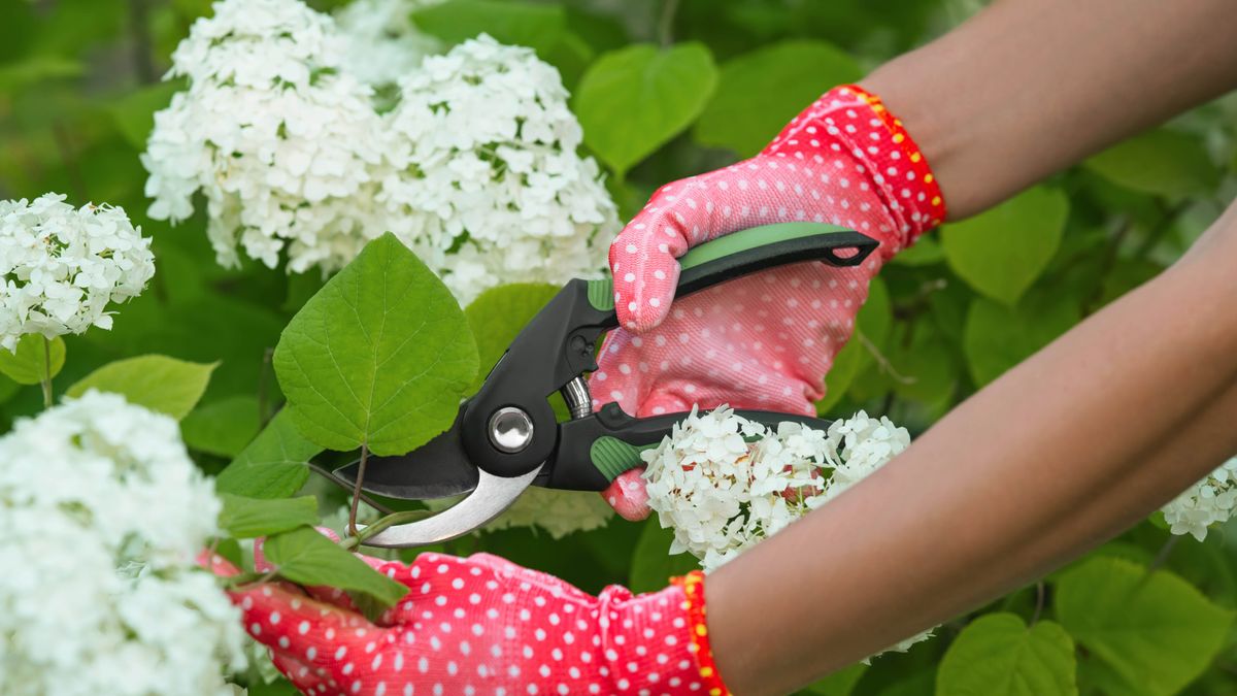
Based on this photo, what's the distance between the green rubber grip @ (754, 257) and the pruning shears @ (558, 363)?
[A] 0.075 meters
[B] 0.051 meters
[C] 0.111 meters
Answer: A
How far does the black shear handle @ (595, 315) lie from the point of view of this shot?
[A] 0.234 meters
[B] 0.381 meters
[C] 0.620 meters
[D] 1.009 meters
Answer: C
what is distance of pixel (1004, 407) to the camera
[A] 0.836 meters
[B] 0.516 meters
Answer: B
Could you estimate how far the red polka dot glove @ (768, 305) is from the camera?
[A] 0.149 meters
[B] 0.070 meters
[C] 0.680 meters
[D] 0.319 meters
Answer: C
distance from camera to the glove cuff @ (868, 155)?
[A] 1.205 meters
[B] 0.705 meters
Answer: B
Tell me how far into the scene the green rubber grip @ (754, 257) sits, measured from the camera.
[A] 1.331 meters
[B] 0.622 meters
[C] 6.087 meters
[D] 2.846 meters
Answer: B
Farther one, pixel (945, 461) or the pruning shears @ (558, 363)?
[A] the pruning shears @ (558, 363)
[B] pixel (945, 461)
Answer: A
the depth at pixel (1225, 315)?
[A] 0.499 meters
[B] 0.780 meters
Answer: A
